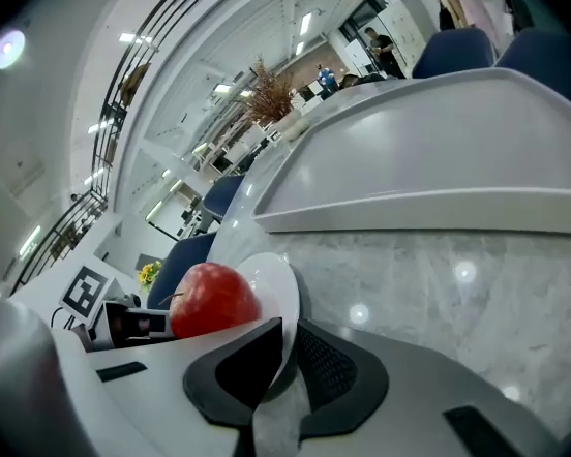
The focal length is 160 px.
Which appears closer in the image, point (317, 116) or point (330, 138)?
point (330, 138)

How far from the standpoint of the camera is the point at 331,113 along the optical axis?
448mm

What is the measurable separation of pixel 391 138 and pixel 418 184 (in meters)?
0.086

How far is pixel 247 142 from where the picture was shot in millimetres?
2406

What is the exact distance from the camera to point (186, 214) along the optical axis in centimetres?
704.6

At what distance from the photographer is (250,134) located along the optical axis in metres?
2.327

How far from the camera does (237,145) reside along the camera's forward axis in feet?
8.088

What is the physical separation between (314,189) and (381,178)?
0.260 feet

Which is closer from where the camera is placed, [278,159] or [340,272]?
[340,272]

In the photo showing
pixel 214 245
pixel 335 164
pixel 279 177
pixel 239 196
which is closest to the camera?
pixel 335 164

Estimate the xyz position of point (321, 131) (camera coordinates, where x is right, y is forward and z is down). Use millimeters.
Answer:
(73, 303, -205)

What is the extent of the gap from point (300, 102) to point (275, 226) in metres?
6.023

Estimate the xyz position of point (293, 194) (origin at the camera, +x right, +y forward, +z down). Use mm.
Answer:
(11, 216, -47)

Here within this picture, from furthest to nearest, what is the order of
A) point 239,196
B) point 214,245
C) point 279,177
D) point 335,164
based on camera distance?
point 239,196, point 214,245, point 279,177, point 335,164

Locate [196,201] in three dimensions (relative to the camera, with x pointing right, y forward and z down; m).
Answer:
(-4.013, 6.555, -1.291)

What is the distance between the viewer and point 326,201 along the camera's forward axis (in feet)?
0.527

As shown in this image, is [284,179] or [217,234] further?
[217,234]

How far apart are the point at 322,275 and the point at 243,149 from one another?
9.294ft

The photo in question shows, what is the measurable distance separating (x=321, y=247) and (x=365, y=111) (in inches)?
10.53

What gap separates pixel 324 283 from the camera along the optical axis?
0.406 feet

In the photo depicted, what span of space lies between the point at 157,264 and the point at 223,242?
0.917 metres

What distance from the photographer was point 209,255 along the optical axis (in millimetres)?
398

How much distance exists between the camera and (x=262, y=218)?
19.5 centimetres
